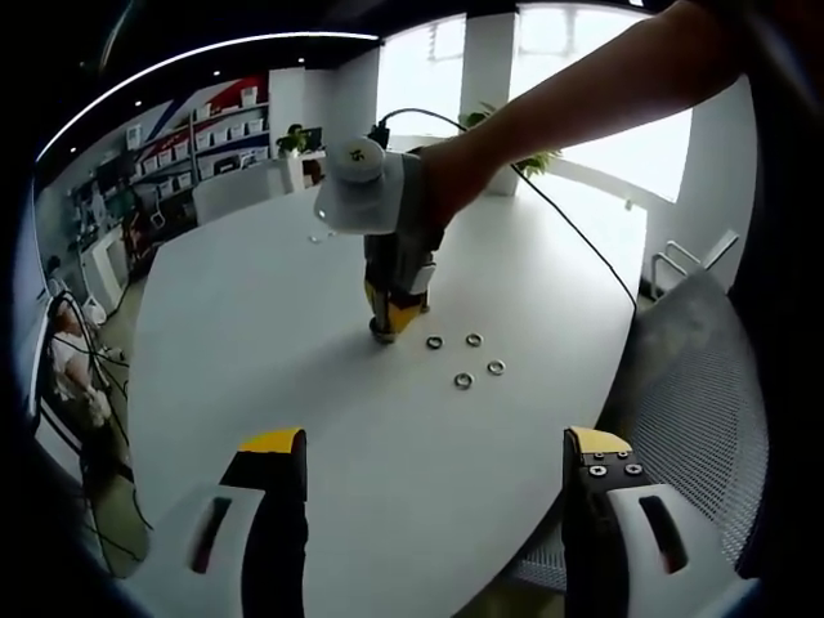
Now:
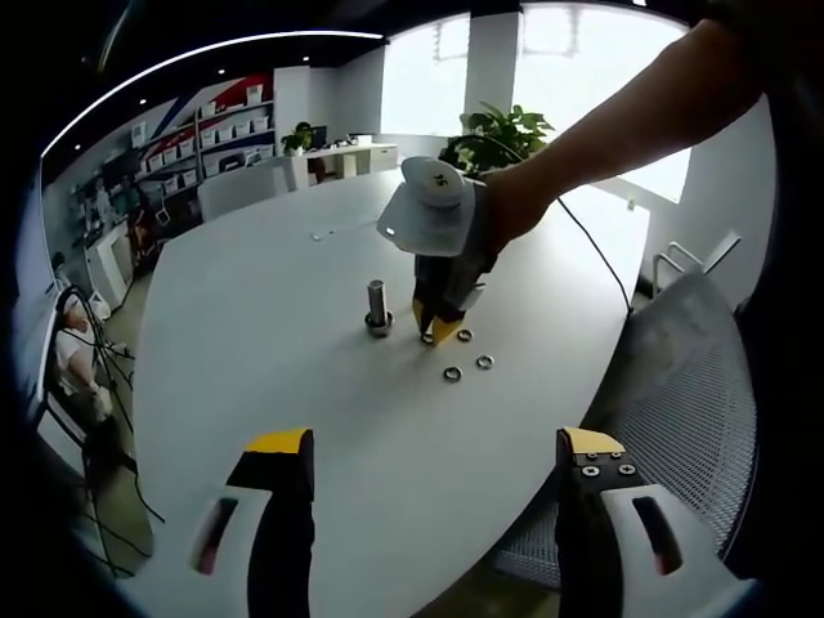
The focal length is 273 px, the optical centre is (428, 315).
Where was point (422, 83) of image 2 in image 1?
[418, 84]
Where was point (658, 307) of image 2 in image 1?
[662, 308]
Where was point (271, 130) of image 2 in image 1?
[265, 132]
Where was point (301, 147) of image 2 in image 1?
[296, 149]
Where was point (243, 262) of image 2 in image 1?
[240, 265]
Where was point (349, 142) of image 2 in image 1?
hidden
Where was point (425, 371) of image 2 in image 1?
[431, 376]
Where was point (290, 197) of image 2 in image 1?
[285, 199]
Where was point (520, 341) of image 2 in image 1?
[529, 345]
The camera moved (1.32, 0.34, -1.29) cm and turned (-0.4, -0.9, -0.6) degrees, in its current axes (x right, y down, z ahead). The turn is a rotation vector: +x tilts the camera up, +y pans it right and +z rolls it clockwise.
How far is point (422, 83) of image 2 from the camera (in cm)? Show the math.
Match in image 1: (418, 84)
Lens distortion: too large to triangulate
Estimated depth ≈ 267.9 cm
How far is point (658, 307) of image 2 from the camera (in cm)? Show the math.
Match in image 1: (662, 308)
Lens distortion: too large to triangulate
Estimated depth ≈ 32.1 cm
